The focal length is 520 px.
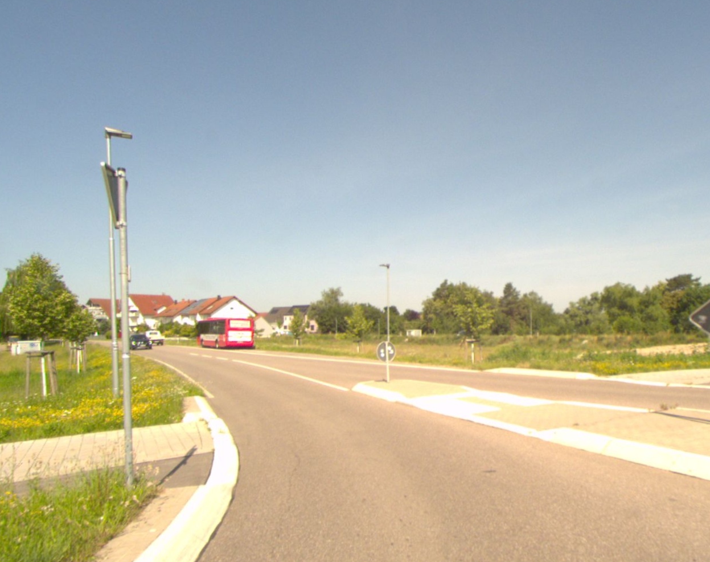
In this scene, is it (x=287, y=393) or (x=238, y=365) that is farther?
(x=238, y=365)

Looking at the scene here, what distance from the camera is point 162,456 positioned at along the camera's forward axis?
325 inches

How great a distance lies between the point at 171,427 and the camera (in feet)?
34.1

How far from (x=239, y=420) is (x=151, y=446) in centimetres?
265

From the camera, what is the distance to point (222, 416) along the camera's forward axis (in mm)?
12248

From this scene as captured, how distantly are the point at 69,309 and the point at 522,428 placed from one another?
15.3 metres

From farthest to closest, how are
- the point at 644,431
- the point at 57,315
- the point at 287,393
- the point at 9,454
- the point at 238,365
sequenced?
the point at 238,365
the point at 57,315
the point at 287,393
the point at 9,454
the point at 644,431

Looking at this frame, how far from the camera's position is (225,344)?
51032 mm

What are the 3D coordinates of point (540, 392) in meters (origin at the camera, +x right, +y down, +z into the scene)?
(5.30, 3.14, 13.79)

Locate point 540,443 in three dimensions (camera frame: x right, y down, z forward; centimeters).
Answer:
(286, 248, 740)

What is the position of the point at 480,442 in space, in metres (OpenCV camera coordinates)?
(2.05, 2.59, 7.94)

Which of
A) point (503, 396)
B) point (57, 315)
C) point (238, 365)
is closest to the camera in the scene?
point (503, 396)

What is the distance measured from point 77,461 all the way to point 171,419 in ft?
8.74

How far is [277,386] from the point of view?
1813 centimetres

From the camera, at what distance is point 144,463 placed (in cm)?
785

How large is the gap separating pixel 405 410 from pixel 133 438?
5104mm

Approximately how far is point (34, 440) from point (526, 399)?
33.0 ft

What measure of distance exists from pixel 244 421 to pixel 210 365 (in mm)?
20400

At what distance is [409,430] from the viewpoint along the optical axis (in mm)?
8929

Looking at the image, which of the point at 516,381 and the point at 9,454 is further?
the point at 516,381

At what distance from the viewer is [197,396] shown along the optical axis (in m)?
15.3

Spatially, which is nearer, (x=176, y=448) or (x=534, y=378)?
(x=176, y=448)

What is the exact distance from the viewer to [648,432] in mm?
7159
